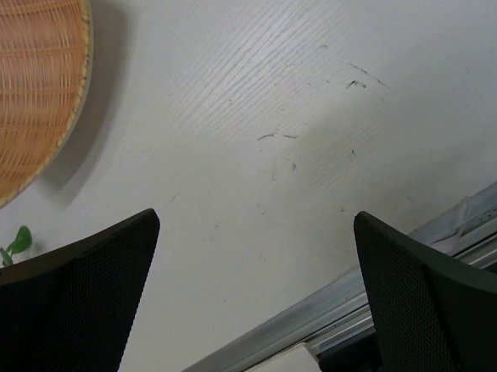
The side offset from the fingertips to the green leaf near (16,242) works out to 30.2 cm left.
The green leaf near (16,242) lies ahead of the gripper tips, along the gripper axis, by 11.0 cm.
